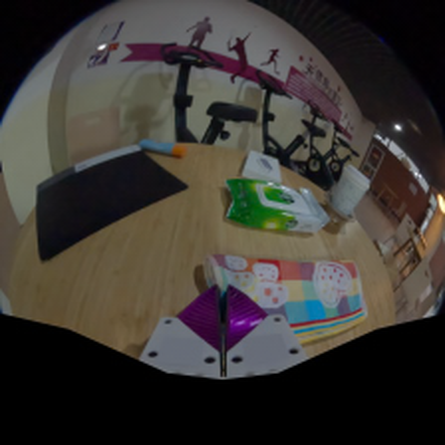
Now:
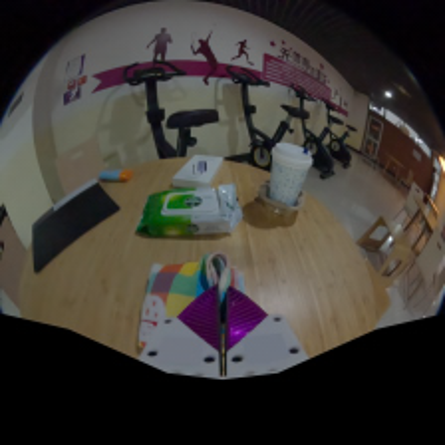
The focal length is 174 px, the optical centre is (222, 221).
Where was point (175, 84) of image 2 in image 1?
[204, 75]
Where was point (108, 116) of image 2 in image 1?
[129, 90]
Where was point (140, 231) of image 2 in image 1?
[232, 218]
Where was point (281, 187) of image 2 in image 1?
[346, 201]
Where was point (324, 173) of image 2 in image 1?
hidden
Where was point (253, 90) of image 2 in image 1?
[275, 98]
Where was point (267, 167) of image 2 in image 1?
hidden
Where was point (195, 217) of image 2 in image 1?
[297, 214]
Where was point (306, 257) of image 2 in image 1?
[360, 260]
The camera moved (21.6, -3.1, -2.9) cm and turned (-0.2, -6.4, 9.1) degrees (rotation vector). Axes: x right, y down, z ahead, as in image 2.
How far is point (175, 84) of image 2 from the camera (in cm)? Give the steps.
Same point in image 1: (204, 75)
Lens distortion: too large to triangulate
Depth by eye ≈ 137.4 cm
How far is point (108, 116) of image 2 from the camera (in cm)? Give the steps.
Same point in image 1: (129, 90)
Lens distortion: too large to triangulate
Depth by eye ≈ 117.6 cm
